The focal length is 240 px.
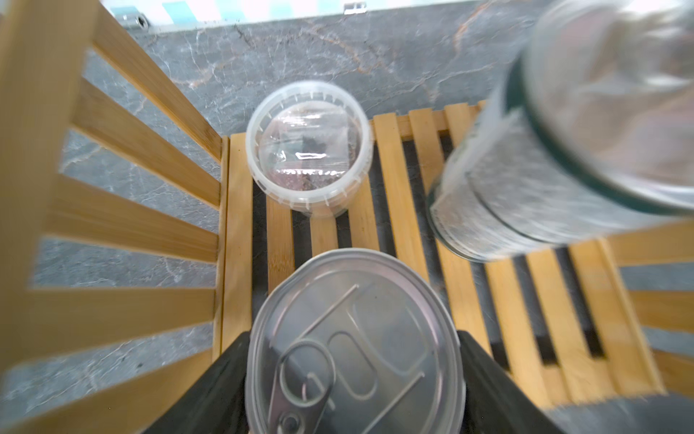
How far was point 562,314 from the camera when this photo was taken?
0.164 meters

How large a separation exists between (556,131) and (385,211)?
0.444 feet

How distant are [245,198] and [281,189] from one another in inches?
3.24

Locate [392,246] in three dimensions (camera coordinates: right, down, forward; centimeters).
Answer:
(3.3, 2.7, 19.0)

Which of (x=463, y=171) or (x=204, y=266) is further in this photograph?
(x=204, y=266)

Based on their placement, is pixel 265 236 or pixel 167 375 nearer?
pixel 167 375

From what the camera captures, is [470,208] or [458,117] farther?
[458,117]

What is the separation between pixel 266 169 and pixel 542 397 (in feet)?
0.692

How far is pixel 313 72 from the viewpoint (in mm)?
248

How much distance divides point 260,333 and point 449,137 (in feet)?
0.660

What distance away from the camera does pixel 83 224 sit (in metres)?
0.092

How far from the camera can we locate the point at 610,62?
73 mm

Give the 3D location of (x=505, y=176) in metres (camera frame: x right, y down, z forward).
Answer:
(0.058, -0.012, 0.091)

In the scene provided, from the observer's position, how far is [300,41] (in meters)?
0.260

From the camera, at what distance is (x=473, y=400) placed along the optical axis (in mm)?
74

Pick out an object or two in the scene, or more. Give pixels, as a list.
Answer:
- clear tub [309,154]
- short silver tin [354,319]

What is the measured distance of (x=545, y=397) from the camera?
0.151 metres

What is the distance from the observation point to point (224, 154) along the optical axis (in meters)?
0.201
